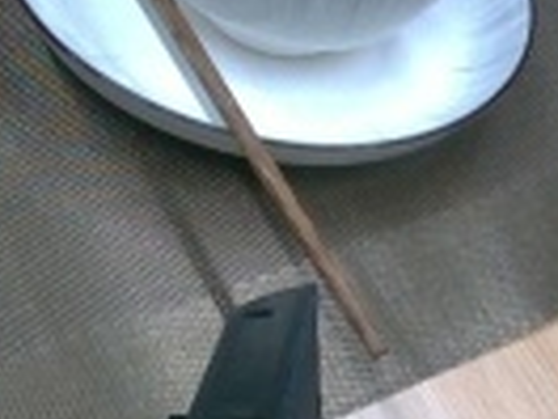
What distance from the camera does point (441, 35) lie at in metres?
0.336

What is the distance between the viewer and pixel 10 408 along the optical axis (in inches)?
9.27

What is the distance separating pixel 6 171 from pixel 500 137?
168mm

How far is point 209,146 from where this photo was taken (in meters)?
0.276

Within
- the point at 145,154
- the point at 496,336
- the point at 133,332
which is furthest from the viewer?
the point at 145,154

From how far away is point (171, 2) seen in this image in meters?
0.282

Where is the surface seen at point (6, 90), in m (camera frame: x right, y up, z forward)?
(-0.084, 0.036, 0.302)

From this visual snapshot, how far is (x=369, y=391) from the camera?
0.841 feet

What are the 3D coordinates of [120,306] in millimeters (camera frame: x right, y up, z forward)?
(-44, -28, 260)

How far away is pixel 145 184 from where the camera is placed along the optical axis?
0.289m

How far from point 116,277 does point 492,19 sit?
0.545 feet

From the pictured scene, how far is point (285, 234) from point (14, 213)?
0.079 meters

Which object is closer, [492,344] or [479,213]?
[492,344]

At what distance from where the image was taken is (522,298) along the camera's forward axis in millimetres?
287

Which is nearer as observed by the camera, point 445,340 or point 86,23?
point 445,340

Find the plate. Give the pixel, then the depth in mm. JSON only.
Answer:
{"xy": [99, 27], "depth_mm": 314}

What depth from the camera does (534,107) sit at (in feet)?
1.134

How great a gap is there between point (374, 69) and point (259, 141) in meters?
0.082
